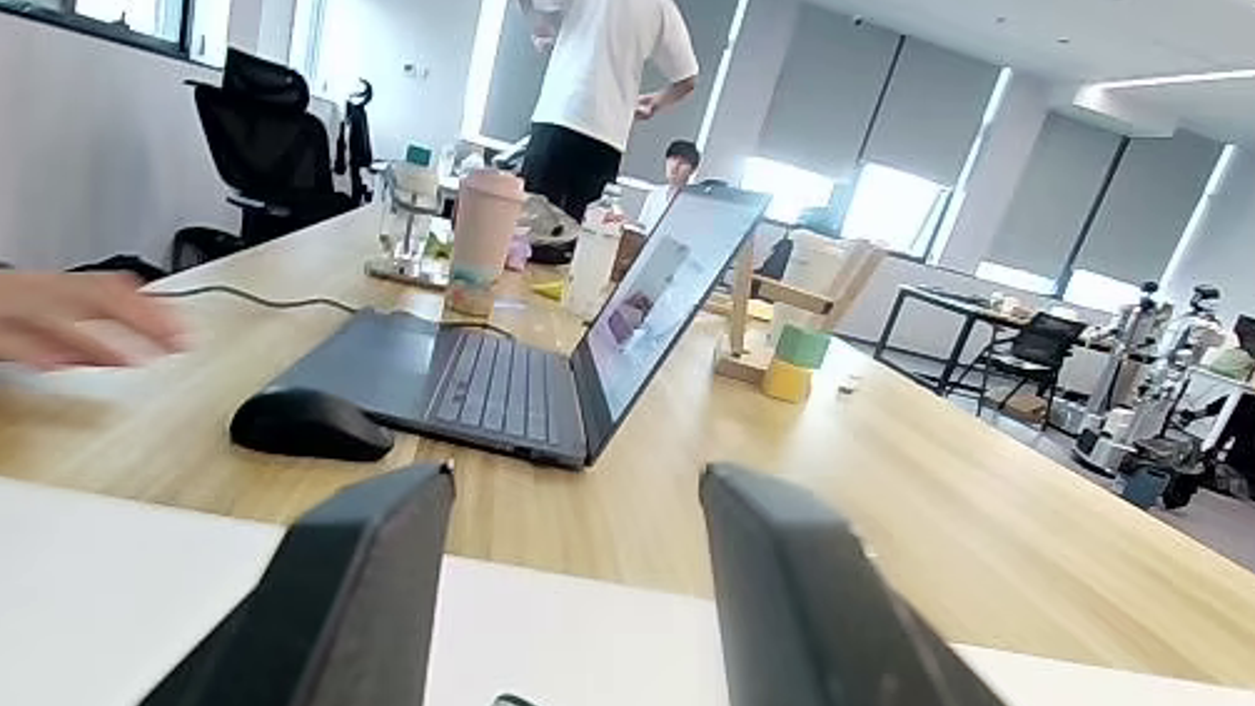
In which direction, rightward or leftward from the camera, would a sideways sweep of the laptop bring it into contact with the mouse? leftward
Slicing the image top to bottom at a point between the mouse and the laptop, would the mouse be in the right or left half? left
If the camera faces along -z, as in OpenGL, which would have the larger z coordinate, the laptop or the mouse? the mouse
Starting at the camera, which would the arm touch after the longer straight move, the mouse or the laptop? the laptop
